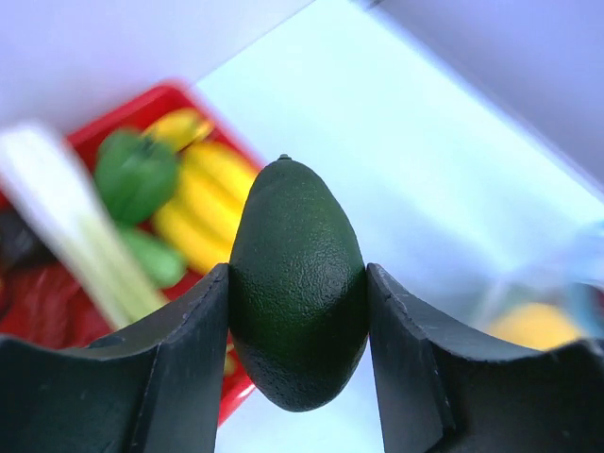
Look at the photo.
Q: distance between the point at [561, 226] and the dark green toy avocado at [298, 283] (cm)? I get 55.8 cm.
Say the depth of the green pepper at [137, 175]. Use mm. 328 mm.
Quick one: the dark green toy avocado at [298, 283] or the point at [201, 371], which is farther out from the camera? The dark green toy avocado at [298, 283] is further away.
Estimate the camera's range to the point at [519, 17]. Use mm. It's about 552 mm away.
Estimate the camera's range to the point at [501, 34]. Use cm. 58.2 cm, roughly.
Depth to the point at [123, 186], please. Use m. It's about 0.330 m away.
